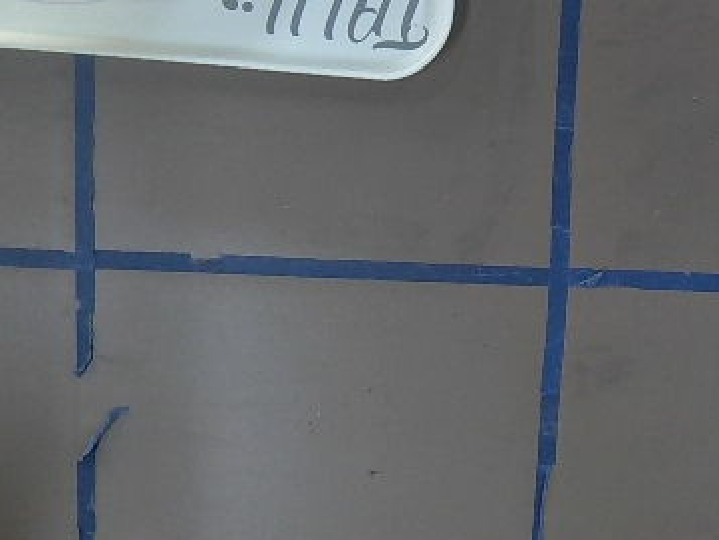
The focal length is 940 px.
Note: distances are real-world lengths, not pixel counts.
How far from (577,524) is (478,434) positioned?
74mm

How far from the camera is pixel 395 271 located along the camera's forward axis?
0.489 metres

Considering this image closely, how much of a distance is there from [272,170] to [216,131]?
0.112 ft

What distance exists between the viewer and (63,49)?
48.3 cm

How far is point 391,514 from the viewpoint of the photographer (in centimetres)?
50.6

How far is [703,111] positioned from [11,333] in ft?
1.232

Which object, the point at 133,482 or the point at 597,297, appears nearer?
the point at 597,297

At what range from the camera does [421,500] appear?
504 millimetres

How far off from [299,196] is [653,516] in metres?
0.255

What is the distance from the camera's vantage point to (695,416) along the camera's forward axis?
48.3 centimetres

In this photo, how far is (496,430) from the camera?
1.624ft

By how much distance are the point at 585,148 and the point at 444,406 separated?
6.07 inches

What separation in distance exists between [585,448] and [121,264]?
26.1 centimetres

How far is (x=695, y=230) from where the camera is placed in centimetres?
47.1

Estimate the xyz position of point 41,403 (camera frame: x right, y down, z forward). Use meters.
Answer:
(-0.165, 0.070, 0.514)

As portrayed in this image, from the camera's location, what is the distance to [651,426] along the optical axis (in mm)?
486

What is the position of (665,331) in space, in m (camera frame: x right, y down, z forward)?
(0.161, 0.032, 0.479)

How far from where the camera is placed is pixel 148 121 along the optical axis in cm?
49.3

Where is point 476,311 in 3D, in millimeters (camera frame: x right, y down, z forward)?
(61, 22, 488)

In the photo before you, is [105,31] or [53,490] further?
[53,490]
